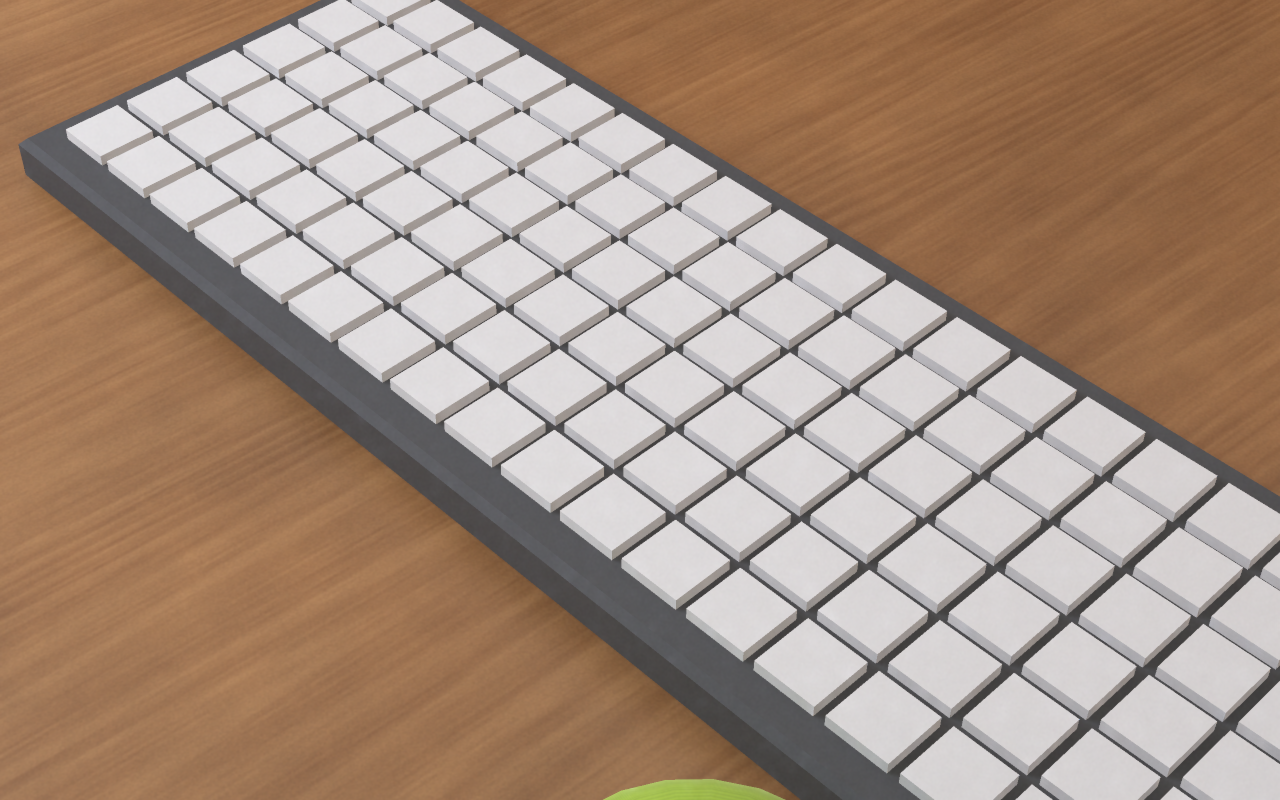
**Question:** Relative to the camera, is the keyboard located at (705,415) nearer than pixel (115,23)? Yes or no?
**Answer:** Yes.

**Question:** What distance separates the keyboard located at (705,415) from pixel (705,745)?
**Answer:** That's roughly 8.0 cm.

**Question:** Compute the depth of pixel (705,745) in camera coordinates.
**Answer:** Looks like 41.0 cm.

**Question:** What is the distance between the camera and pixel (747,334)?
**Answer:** Roughly 47.5 cm.

